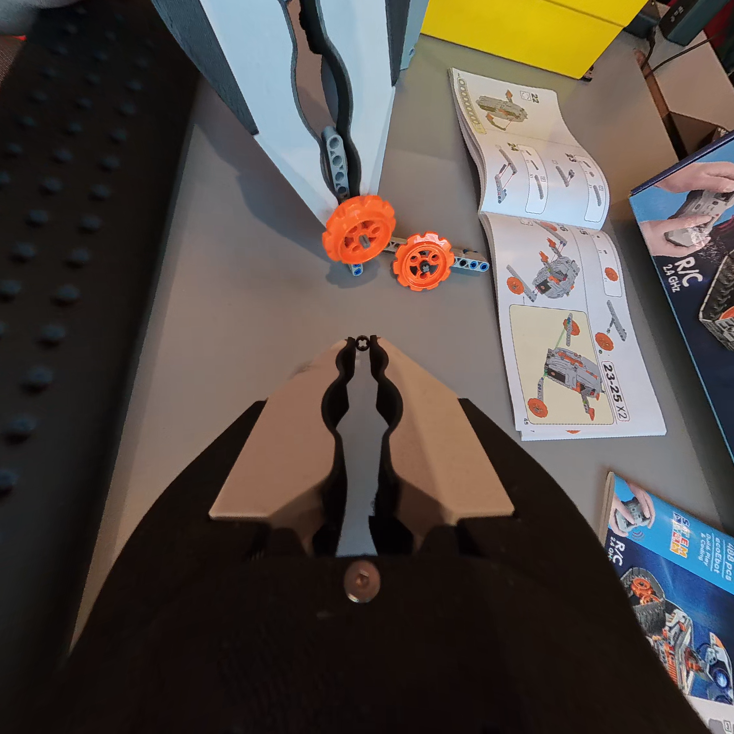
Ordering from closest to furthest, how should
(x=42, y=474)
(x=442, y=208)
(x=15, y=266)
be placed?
(x=42, y=474), (x=15, y=266), (x=442, y=208)

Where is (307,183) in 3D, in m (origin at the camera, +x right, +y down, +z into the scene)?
(-0.028, -0.085, 0.143)

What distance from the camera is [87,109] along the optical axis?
0.185 meters

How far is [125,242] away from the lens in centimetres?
16.9

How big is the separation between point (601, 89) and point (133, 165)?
500 millimetres

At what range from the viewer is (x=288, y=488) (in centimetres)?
6.9

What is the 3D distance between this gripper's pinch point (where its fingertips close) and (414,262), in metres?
0.084

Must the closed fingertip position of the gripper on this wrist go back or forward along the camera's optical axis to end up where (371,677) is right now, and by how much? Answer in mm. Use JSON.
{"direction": "back", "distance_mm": 112}

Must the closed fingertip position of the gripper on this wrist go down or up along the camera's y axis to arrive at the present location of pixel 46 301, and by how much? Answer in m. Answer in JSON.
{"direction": "up", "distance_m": 0.018}

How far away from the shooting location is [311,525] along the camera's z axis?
0.234 ft

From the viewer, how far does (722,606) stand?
0.193 meters

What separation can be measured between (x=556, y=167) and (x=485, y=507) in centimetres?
32.2

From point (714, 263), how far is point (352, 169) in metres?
0.272

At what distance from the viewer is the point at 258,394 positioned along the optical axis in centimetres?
17.7

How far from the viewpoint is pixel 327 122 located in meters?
0.254

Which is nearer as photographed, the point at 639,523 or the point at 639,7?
the point at 639,523

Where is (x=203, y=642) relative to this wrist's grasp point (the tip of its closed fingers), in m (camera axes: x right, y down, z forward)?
(-0.022, 0.052, -0.109)

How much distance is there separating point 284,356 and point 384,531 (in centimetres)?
11.5

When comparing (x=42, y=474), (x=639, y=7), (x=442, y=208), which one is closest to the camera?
(x=42, y=474)

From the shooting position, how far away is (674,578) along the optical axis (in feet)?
0.630

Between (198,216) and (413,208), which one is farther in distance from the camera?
(413,208)

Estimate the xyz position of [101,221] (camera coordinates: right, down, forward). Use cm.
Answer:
(-14.4, -7.9, 16.7)

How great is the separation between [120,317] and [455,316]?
7.95 inches

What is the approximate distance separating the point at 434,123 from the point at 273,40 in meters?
0.225

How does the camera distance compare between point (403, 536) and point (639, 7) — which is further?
point (639, 7)

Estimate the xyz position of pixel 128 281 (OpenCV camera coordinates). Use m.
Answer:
(-0.128, -0.046, 0.166)

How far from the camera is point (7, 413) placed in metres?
0.132
